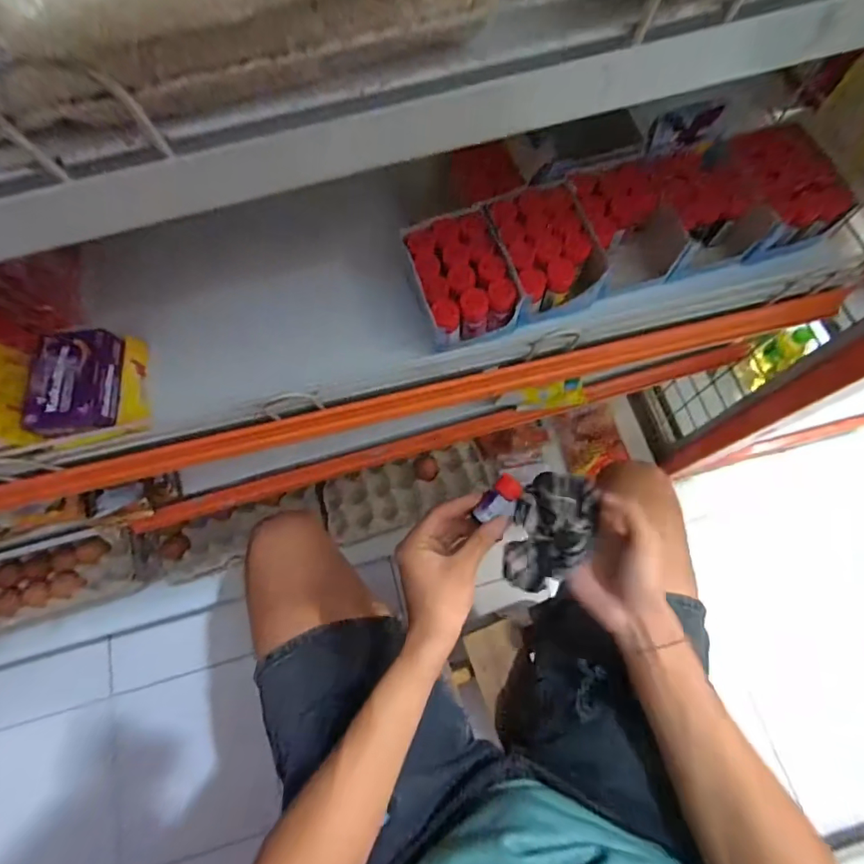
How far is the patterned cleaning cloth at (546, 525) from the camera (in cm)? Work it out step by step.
Endpoints: (543, 471), (543, 589)
Actual span ≈ 11.3 cm
Span in the image = 589 - 471 = 118 px
Focal length ≈ 450 px
Distance = focal length × actual span / span in the image = 450 × 11.3 / 118 = 43.1 cm
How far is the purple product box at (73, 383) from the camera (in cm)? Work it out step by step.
Endpoints: (73, 330), (73, 434)
Actual span ≈ 8.7 cm
Span in the image = 434 - 330 = 104 px
Distance = focal length × actual span / span in the image = 450 × 8.7 / 104 = 37.6 cm
